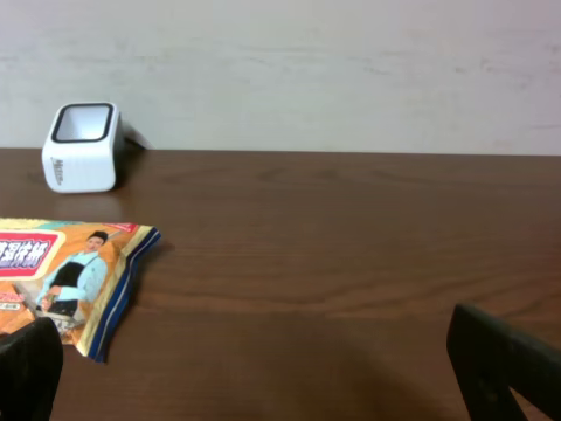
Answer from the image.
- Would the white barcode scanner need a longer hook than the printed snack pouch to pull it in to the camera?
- Yes.
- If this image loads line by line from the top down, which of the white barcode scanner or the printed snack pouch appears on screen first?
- The white barcode scanner.
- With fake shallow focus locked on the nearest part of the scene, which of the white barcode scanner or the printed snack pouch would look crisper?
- The printed snack pouch.
